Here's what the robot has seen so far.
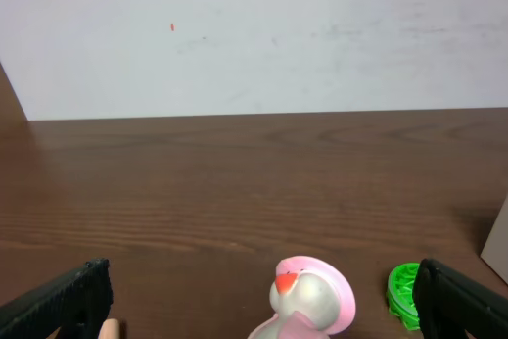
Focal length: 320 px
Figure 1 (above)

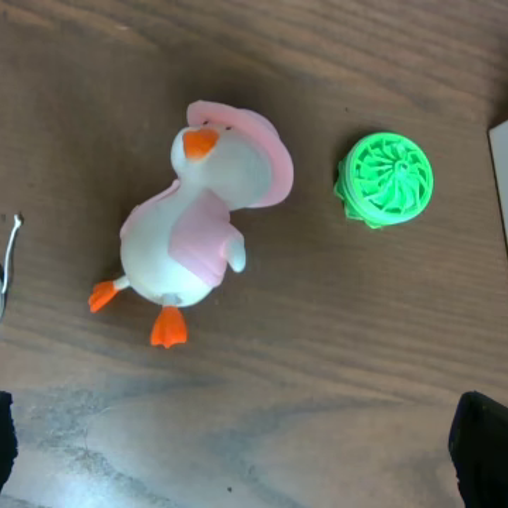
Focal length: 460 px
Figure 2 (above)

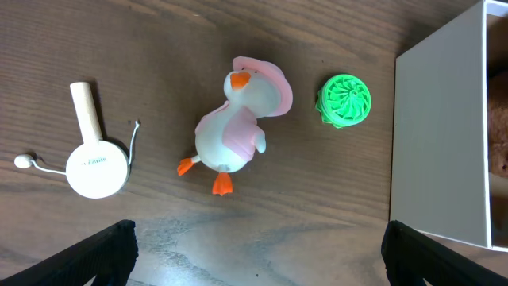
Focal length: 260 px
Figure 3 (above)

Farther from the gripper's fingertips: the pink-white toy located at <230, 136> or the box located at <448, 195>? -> The box.
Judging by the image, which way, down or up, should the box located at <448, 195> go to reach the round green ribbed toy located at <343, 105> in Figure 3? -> Up.
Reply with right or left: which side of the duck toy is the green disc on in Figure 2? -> Right.
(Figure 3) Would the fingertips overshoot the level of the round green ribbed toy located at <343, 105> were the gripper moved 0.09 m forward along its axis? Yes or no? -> No.
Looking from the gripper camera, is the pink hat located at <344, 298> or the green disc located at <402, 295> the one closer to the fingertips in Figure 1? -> The pink hat.
